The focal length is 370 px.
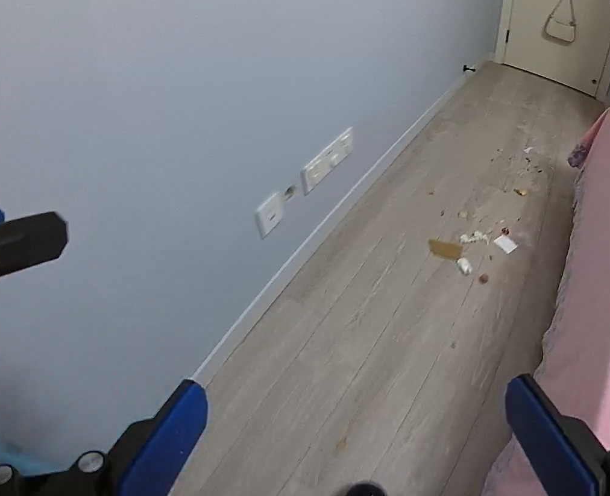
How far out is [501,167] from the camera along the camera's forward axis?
4.679ft

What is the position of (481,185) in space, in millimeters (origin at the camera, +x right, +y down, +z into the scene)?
(706, -266, 1353)

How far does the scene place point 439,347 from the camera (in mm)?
931

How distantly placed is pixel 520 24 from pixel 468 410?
2703 millimetres

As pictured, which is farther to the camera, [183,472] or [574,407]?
[183,472]

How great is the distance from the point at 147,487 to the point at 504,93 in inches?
98.65

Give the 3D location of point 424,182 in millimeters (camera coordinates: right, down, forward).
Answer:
(468, -267, 1395)

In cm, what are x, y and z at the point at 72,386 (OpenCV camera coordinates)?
(-45.4, 24.3, 55.9)

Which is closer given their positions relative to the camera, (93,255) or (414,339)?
(93,255)

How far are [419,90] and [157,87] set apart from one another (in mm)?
1269

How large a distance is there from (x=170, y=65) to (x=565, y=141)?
1.918m

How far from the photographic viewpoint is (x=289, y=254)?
1.101 meters

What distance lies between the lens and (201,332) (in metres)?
0.873

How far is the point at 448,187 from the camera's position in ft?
4.464

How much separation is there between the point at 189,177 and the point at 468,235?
37.05 inches

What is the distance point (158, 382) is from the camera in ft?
2.568

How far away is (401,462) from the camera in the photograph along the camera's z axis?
29.28 inches

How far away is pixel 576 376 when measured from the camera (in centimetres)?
49.0

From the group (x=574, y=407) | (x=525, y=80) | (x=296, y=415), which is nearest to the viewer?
(x=574, y=407)

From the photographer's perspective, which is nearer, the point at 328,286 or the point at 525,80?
the point at 328,286

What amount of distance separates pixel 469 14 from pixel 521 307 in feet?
5.371

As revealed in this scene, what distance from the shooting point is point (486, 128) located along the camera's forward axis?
5.408 feet

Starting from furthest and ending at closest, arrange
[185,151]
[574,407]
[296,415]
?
1. [296,415]
2. [185,151]
3. [574,407]
